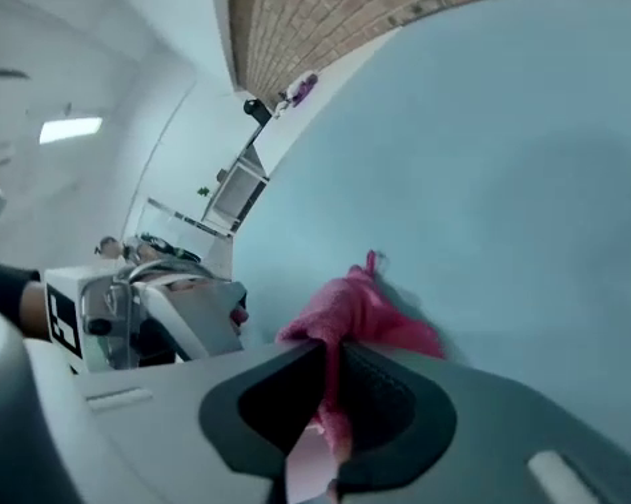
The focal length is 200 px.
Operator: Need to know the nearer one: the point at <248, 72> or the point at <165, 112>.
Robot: point at <248, 72>
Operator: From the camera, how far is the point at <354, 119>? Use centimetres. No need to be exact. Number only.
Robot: 29
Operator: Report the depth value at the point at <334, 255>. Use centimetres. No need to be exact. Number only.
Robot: 19
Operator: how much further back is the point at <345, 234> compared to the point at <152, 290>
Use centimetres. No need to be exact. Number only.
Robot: 9
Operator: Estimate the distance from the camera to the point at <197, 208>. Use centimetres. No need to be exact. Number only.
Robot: 356
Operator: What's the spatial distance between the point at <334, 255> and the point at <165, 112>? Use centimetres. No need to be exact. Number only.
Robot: 398
